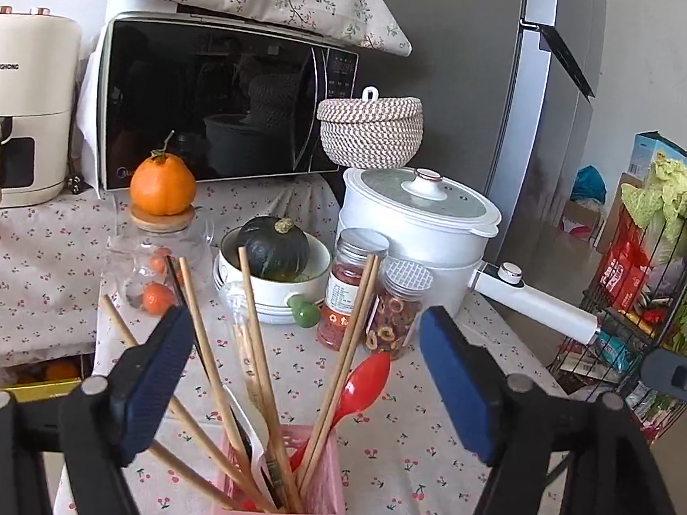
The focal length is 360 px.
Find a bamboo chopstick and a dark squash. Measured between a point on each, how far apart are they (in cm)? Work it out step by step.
Bamboo chopstick: pixel (277, 445), depth ≈ 20.3 cm
Dark squash: pixel (277, 247), depth ≈ 44.5 cm
Offset in the image plane ≈ 11.5 cm
Depth offset = 44.5 − 20.3 = 24.2 cm
Distance = √(offset in the image plane² + depth offset²) = √(11.5² + 24.2²) = 26.8 cm
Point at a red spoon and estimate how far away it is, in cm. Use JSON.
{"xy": [368, 379], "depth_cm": 20.6}
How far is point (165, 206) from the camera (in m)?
0.387
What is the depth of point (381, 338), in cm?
40.9
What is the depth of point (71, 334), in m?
0.482
